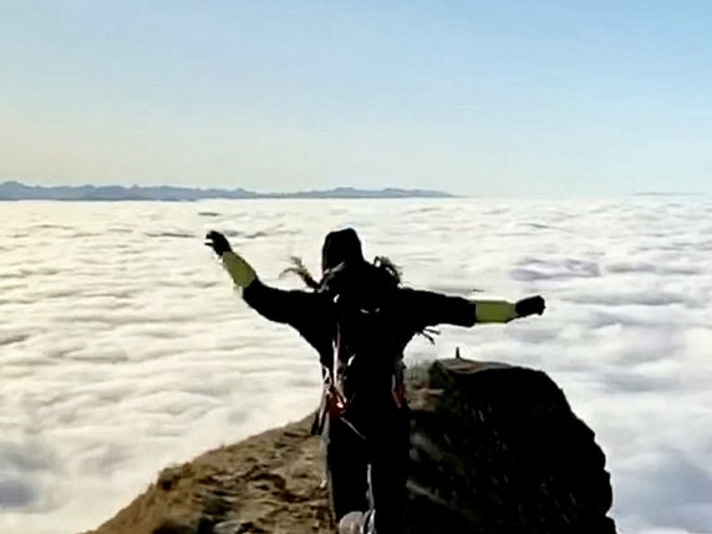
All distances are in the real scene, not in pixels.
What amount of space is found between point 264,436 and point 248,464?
1.73 m

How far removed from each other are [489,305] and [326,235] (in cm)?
147

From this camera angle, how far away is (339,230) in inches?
371

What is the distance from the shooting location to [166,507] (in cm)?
1697

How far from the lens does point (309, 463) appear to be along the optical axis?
18428mm

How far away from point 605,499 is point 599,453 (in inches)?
39.1

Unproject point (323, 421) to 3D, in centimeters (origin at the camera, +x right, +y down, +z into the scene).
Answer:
(-31, 142, 1015)

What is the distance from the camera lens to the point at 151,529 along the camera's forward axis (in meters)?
16.2

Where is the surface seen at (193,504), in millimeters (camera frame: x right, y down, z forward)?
(-2507, 3679, 16917)

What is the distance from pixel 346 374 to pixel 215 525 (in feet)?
25.8

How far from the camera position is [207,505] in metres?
16.9

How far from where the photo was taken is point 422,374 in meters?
21.3

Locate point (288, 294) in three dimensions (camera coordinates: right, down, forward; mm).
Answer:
(-579, 237, 9404)

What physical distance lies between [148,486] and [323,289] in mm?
10961

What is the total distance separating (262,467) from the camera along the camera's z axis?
60.9 feet

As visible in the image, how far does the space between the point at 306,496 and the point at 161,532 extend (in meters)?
2.43

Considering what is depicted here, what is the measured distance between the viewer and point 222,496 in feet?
57.3

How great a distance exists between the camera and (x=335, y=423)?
9.83 meters
